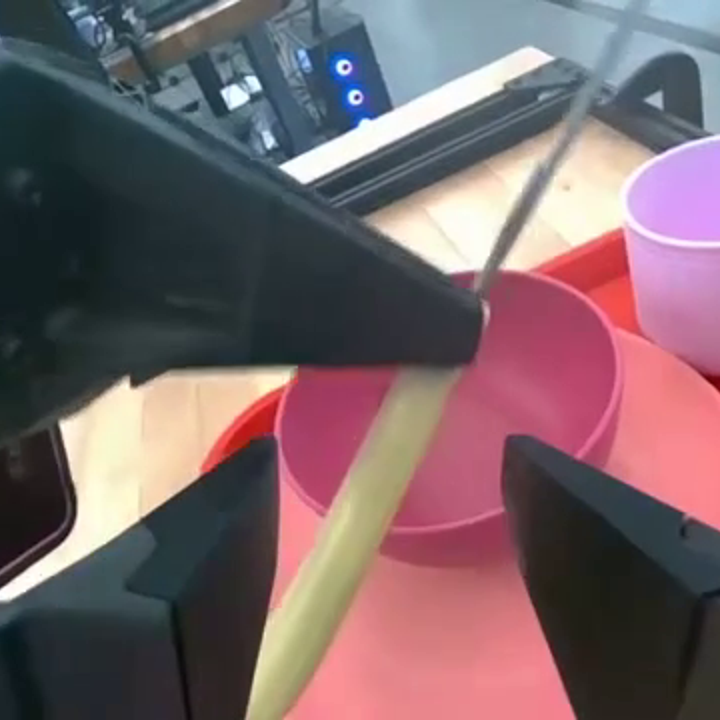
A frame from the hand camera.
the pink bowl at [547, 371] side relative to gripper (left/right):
Right.
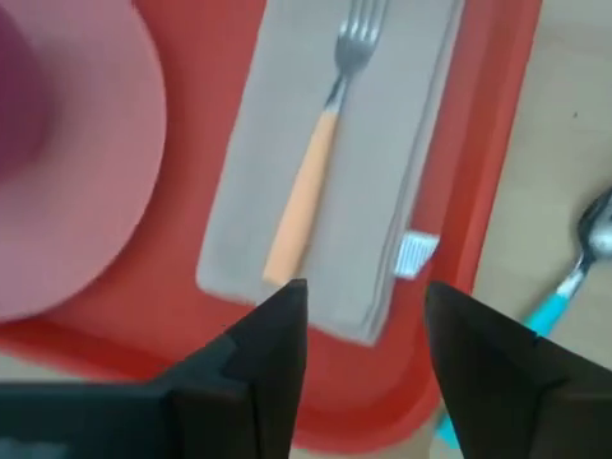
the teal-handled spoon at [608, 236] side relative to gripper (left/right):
Right.
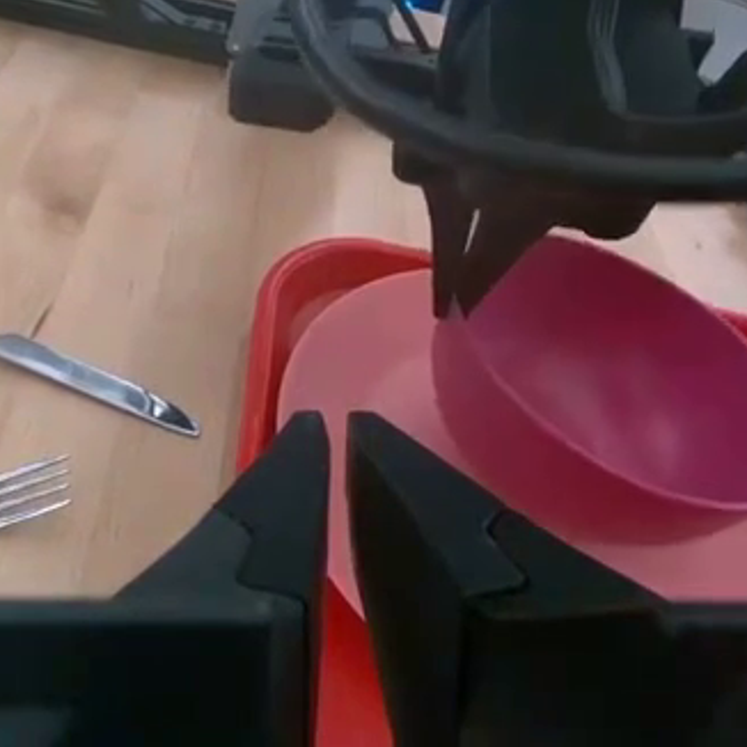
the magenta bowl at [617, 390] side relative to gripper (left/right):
Right.
